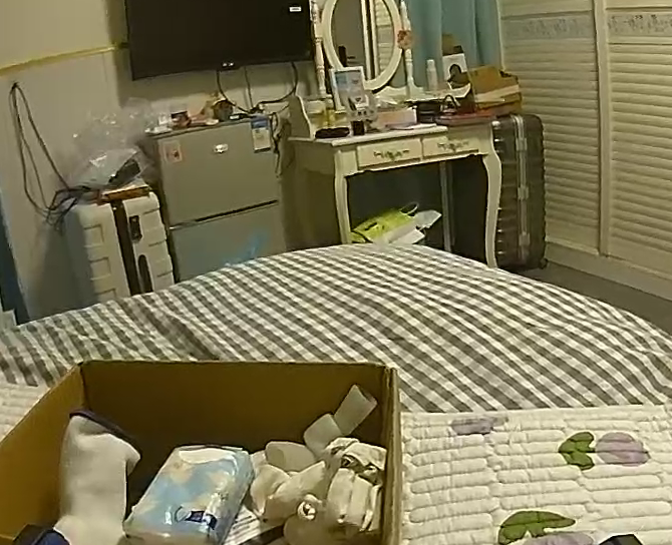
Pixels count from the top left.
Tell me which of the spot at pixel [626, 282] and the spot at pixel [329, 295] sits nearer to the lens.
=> the spot at pixel [329, 295]
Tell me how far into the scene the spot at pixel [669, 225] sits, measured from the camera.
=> 221 centimetres
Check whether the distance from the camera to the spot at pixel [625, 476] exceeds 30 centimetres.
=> yes
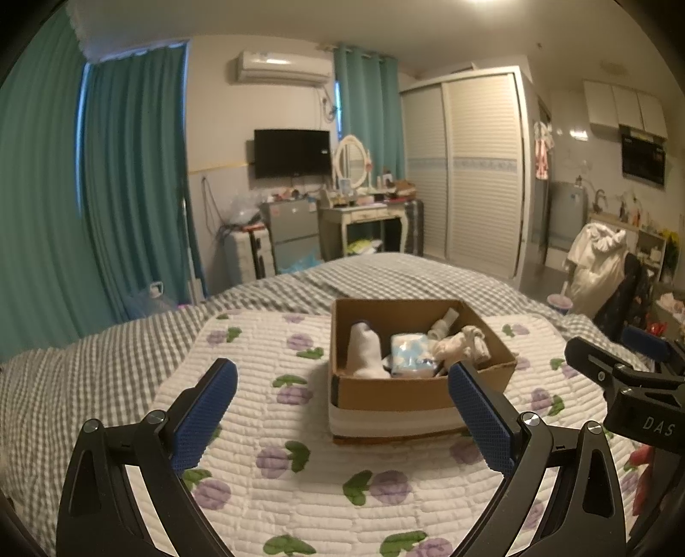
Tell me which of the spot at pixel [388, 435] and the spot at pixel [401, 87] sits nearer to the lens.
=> the spot at pixel [388, 435]
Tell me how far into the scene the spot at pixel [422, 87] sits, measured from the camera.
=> 214 centimetres
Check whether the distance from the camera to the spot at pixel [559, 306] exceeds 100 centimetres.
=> no
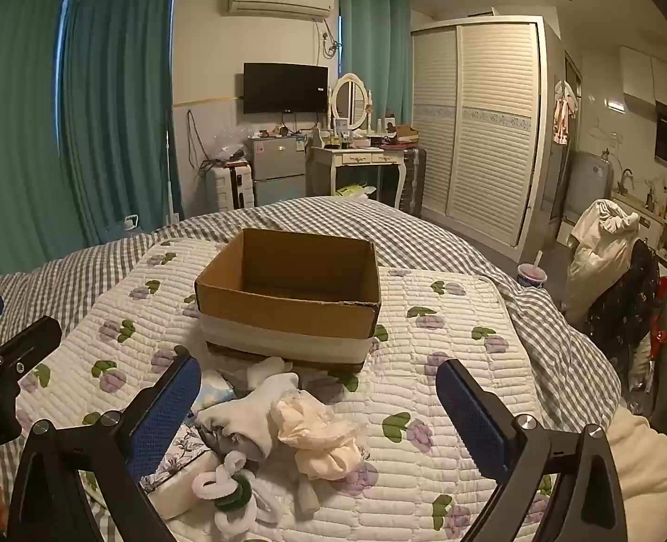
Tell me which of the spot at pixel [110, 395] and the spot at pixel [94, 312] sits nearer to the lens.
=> the spot at pixel [110, 395]
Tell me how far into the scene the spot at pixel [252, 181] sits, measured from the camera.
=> 189 centimetres
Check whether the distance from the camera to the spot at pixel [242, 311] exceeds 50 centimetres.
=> no
